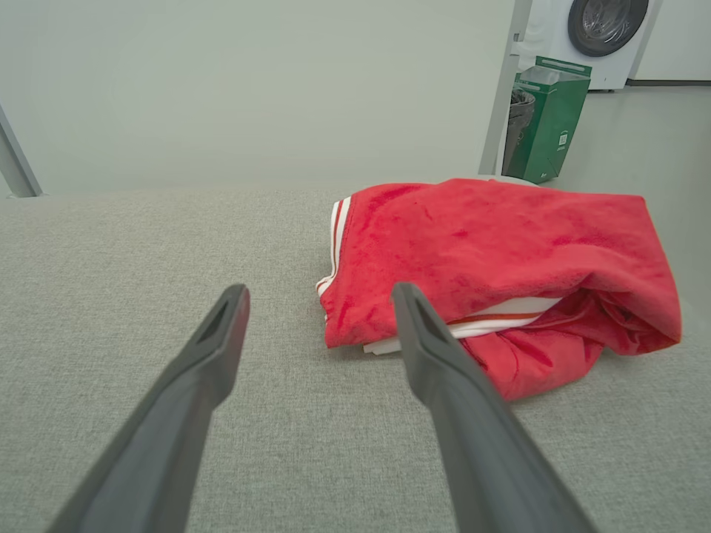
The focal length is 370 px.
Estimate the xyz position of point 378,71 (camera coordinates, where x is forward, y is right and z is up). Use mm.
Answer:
(621, 39, 329)

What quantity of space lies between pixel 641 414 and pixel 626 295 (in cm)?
6.1

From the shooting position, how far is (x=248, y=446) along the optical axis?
0.177m

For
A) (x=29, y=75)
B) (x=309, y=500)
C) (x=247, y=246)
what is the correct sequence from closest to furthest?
(x=309, y=500), (x=247, y=246), (x=29, y=75)

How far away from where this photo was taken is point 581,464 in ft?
0.592

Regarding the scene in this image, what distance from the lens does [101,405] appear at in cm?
18.5

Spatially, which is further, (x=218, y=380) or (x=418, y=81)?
(x=418, y=81)

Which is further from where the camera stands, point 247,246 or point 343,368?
point 247,246

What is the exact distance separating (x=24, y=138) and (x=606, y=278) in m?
0.913

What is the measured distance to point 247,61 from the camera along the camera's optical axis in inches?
23.24

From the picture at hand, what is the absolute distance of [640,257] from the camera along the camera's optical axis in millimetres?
232

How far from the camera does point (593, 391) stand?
0.210 m

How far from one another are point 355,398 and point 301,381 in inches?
1.21

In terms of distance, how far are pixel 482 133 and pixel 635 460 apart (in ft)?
2.048

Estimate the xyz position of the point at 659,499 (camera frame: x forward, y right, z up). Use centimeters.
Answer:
(17.2, 13.5, -10.3)

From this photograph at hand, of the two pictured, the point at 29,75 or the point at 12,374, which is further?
the point at 29,75

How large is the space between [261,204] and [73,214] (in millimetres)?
198

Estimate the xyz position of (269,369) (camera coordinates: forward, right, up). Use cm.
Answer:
(20.7, -4.9, -6.0)

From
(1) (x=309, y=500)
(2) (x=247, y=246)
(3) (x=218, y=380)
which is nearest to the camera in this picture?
(3) (x=218, y=380)

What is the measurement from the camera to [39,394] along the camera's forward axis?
0.186 m

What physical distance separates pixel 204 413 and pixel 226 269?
21.6cm

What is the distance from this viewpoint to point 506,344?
0.660 feet

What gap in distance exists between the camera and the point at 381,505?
16.5 cm
